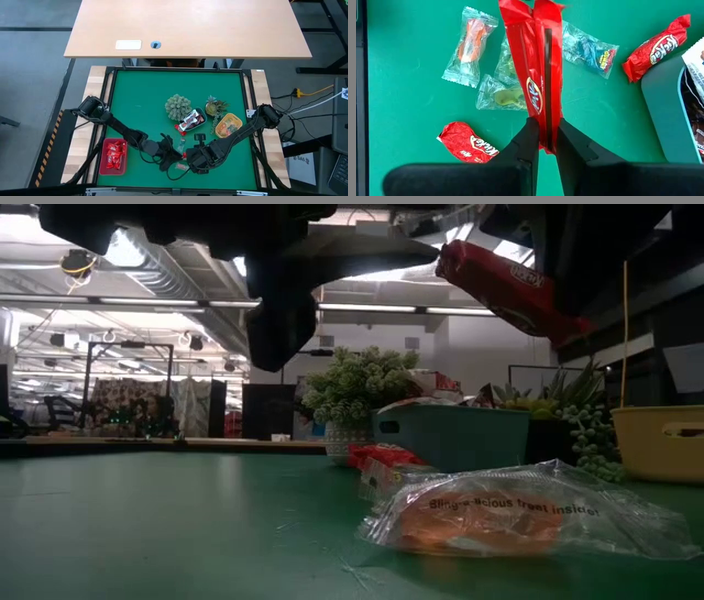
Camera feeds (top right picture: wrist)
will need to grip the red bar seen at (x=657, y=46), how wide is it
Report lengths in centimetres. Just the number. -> 2.4
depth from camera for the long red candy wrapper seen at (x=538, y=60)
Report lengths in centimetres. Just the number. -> 8.2
